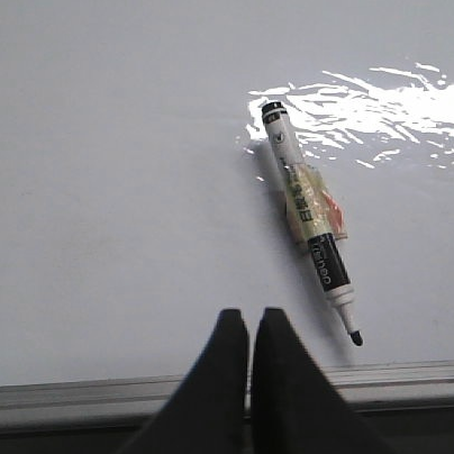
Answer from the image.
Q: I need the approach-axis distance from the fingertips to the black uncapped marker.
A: Counting only the direction the gripper points, the black uncapped marker is ahead of the jaw tips by 6.6 in.
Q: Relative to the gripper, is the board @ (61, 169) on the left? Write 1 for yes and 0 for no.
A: 1
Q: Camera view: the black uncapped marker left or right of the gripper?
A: From the hand's current position, the black uncapped marker is to the right.
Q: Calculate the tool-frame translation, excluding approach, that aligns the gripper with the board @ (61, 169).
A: The alignment correction needed for the board @ (61, 169) in the gripper's frame is 4.2 in left and 1.1 in down.
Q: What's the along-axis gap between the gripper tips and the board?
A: Depth-wise, along the approach, the board lies in front of the fingers by 8.2 in.
